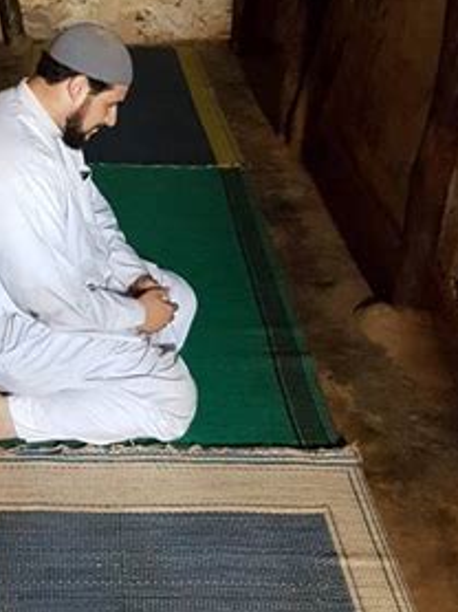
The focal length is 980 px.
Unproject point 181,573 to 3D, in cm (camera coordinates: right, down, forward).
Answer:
(-11, 62, 233)

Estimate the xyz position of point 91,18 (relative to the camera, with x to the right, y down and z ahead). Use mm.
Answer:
(-838, -1763, 5840)

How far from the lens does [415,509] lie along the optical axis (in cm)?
263

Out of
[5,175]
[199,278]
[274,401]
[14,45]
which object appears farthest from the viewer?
[14,45]

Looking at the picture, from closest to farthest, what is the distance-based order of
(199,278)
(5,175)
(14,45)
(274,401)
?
(5,175), (274,401), (199,278), (14,45)

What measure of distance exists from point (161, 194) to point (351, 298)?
3.22 ft

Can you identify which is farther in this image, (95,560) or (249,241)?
(249,241)

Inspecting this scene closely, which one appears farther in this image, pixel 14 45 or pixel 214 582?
pixel 14 45

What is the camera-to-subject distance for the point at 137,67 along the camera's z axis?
18.3 feet

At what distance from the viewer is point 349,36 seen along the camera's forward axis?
4.30m

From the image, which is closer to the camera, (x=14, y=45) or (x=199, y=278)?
(x=199, y=278)

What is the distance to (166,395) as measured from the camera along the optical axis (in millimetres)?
2691

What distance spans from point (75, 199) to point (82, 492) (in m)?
0.75

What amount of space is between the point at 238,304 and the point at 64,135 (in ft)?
3.73

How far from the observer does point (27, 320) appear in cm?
253

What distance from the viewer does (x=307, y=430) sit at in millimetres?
2828

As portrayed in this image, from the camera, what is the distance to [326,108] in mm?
4608

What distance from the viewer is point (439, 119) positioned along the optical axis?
3.03 metres

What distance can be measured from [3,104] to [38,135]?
13 cm

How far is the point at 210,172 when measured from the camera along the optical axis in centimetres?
428

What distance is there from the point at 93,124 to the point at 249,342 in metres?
1.03

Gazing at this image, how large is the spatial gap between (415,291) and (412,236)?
0.21m

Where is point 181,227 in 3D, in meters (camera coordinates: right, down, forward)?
(-0.19, -0.31, 3.83)
